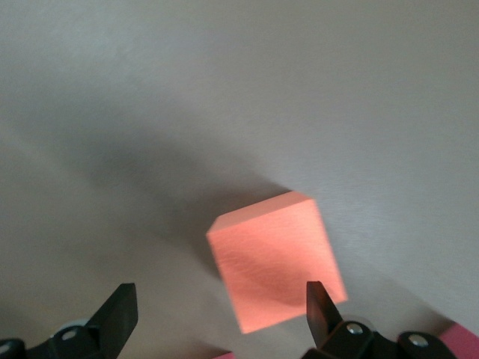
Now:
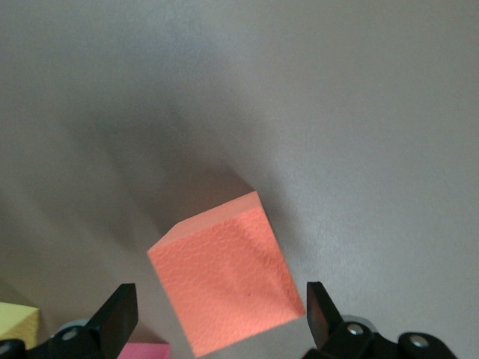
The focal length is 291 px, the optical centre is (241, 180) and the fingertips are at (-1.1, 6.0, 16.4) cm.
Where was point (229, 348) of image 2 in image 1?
[280, 324]
